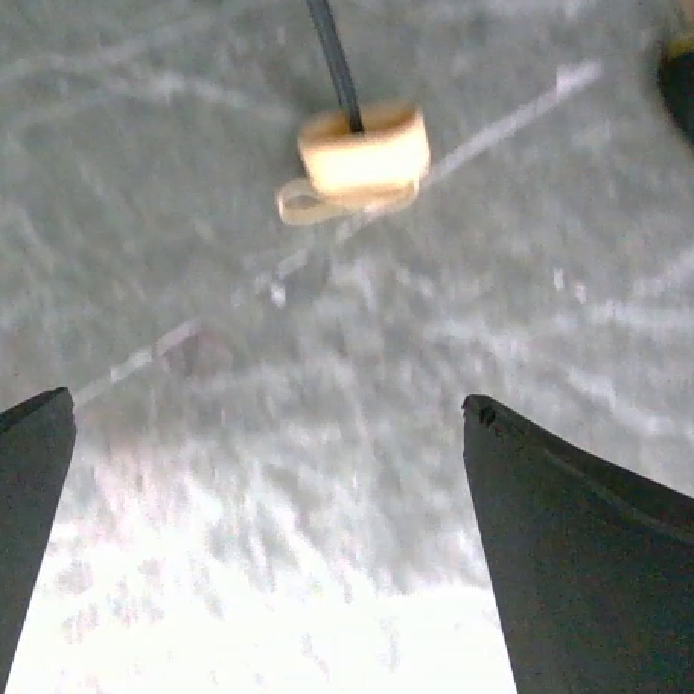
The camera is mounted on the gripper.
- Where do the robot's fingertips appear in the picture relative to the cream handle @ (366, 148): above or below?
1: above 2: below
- 2
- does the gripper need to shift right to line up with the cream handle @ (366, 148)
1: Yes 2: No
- 1
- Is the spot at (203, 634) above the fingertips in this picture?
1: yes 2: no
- 2
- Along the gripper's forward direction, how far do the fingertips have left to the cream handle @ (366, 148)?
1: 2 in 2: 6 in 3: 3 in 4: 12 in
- 2
